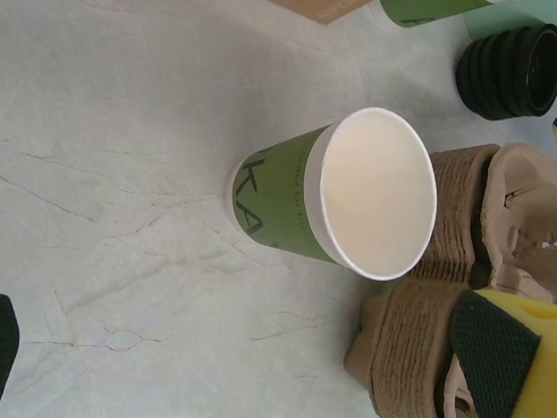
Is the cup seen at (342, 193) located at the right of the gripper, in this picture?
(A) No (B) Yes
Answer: (B) Yes
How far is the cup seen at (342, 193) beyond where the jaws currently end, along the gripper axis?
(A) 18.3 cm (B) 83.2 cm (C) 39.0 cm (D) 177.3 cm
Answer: (A) 18.3 cm
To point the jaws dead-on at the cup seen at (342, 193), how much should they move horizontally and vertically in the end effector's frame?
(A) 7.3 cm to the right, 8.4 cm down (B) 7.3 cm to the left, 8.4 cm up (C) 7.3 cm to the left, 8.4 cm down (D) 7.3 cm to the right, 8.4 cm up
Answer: (A) 7.3 cm to the right, 8.4 cm down
